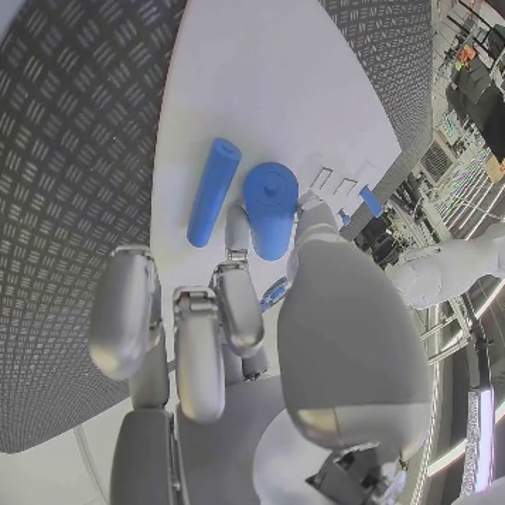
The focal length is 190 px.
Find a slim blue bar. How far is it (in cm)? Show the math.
Location: (212, 190)
Opposite edges: (194, 245), (229, 141)
Size in the image = sqrt((229 - 194)^2 + (245 - 141)^2) = 110 px
True size ≈ 4.8 cm
Distance = focal length * true size / size in the image = 190 * 4.8 / 110 = 8.3 cm
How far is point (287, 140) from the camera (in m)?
0.11
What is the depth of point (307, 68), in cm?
7.7
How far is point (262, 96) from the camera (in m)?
0.08
